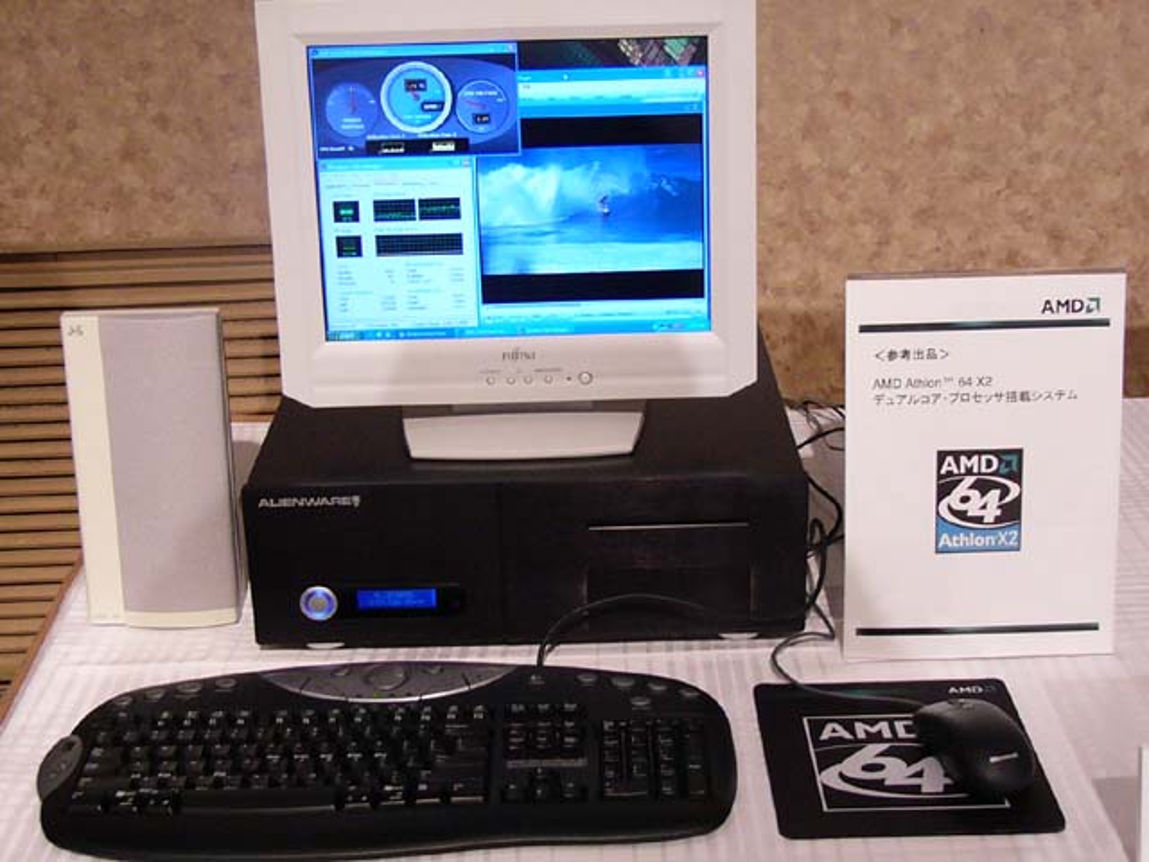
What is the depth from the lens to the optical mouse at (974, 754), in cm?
113.3
